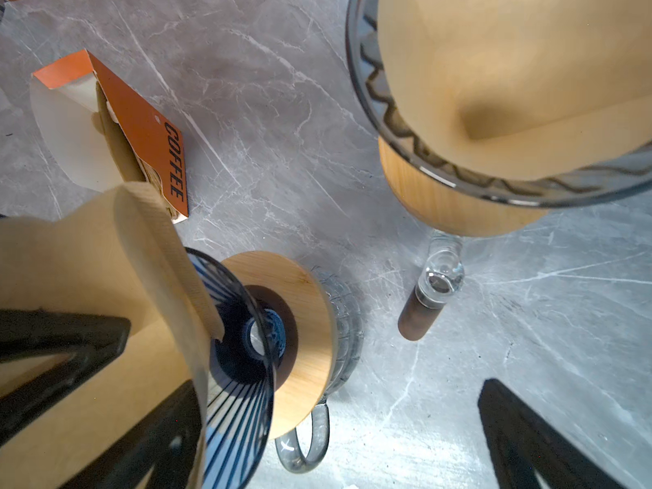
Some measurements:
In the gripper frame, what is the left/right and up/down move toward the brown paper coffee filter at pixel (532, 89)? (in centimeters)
Right 8.4 centimeters, up 8.8 centimeters.

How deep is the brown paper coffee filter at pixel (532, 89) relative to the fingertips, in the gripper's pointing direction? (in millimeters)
71 millimeters.

